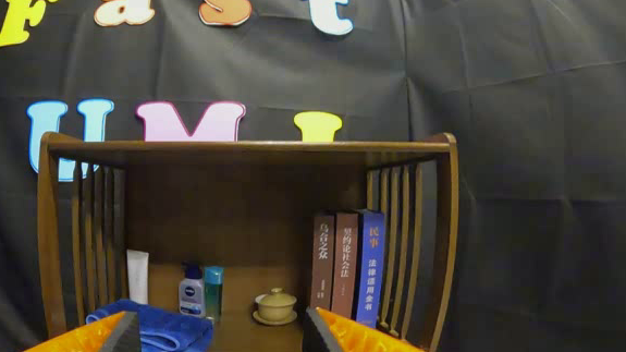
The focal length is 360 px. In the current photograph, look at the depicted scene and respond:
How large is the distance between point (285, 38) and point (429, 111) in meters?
0.589

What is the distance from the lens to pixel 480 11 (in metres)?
1.063

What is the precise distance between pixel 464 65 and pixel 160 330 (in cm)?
122.6

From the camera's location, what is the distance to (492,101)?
1.018 meters

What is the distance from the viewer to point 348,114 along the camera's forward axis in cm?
116.7

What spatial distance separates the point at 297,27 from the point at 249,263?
0.966 m

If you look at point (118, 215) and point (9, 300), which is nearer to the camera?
point (118, 215)

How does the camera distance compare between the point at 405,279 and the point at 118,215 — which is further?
the point at 118,215

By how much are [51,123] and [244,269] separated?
0.852 metres

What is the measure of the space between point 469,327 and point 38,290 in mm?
1433

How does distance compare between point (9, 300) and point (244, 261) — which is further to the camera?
point (9, 300)

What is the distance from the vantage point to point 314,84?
3.820ft

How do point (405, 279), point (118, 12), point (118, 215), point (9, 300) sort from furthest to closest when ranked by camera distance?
point (118, 12) > point (9, 300) > point (118, 215) > point (405, 279)

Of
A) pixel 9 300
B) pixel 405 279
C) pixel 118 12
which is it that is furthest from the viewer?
pixel 118 12

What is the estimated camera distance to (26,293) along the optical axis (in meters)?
0.866

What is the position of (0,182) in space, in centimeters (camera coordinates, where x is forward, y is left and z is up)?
(84.1, 101.2, -3.1)

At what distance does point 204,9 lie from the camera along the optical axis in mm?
1150

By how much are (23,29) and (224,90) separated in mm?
887

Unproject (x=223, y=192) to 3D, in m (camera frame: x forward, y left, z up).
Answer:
(0.738, 0.188, -0.040)

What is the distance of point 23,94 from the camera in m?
0.902

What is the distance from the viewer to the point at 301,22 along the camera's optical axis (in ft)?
4.002

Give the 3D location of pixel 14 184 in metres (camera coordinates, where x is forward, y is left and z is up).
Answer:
(0.865, 0.959, -0.039)

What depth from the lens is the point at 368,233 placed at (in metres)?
0.601
